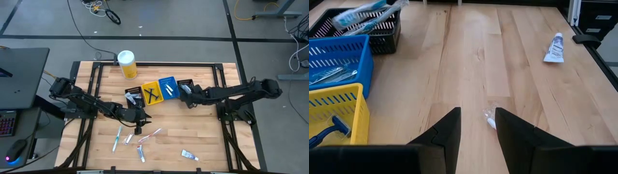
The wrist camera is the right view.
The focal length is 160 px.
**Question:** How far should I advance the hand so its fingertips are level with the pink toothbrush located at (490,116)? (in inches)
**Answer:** The gripper's remaining advance to be level with the pink toothbrush located at (490,116) is 4.8 inches.

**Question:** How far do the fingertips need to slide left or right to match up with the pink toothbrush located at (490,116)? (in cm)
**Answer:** Taken left-right from the claw, the pink toothbrush located at (490,116) is located 3.0 centimeters to the right.

